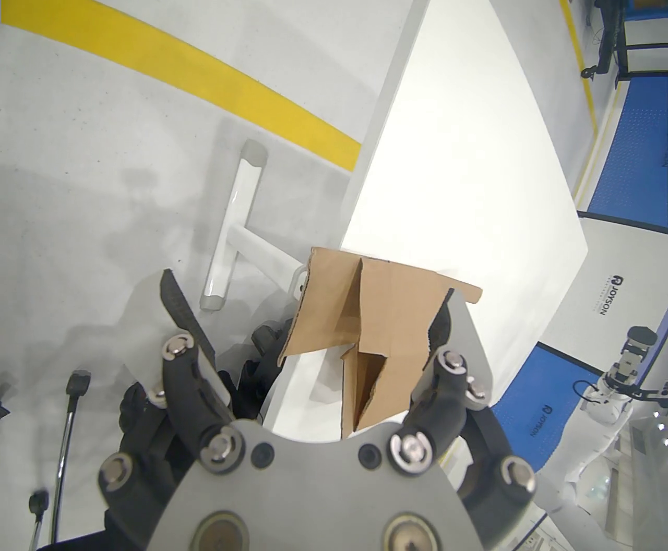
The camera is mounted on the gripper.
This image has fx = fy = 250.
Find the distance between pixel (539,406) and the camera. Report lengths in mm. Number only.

2506

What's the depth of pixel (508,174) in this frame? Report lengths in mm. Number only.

252

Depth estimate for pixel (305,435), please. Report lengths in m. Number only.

0.234

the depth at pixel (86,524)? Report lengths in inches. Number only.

30.6

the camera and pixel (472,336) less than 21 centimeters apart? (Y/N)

Y

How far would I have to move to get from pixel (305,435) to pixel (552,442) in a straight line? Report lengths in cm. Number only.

353.8

